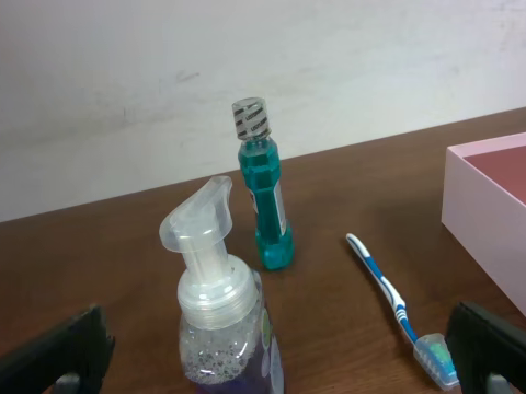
How far are you from the teal bottle at <258, 153>? Measure from the fingertips.
A. 445 mm
B. 242 mm
Answer:
B
How far are you from the soap bottle at <229, 349>? Measure from the fingertips.
A. 48 mm
B. 93 mm
C. 180 mm
D. 25 mm
Answer:
B
